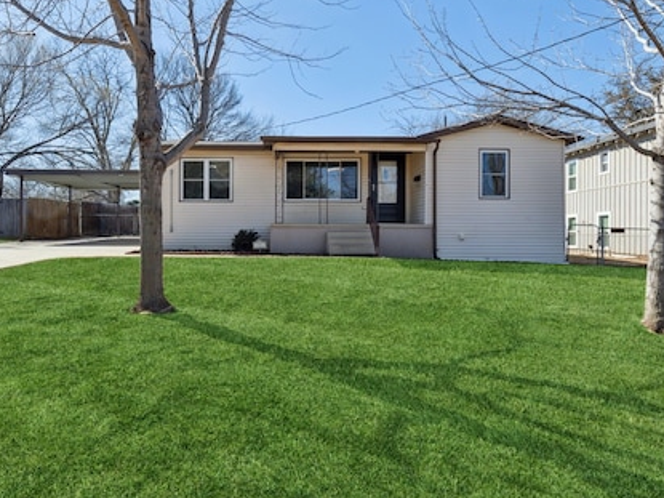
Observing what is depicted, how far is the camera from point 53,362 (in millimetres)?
3915

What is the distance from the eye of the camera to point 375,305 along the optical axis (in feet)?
20.5

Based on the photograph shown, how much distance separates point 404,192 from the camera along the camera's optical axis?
1441cm

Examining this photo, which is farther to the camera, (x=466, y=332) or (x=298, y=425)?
(x=466, y=332)

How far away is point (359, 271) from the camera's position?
868 centimetres

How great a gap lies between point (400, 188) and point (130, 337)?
1091cm

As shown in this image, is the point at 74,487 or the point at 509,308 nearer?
the point at 74,487

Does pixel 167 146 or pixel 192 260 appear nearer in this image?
pixel 192 260

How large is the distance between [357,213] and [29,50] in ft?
58.9

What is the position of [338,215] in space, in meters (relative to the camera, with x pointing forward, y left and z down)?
(13.68, -0.14, -0.98)

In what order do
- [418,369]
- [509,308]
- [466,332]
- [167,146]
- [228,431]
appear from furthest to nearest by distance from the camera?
[167,146]
[509,308]
[466,332]
[418,369]
[228,431]

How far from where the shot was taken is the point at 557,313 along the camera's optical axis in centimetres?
608

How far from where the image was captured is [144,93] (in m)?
5.46

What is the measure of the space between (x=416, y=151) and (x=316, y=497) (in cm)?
1181

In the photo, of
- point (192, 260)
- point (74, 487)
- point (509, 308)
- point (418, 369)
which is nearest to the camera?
point (74, 487)

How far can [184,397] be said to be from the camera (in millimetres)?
3381

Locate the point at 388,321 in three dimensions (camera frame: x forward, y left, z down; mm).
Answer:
(5550, -621, 815)

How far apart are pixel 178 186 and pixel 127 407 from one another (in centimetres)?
1092

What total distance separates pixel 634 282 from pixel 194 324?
7.31 meters

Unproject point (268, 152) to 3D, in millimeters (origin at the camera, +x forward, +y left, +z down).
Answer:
(13374, 1860, -2755)

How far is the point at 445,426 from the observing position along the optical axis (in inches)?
123

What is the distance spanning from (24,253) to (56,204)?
9.28 metres

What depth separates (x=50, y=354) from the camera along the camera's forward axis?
4088mm
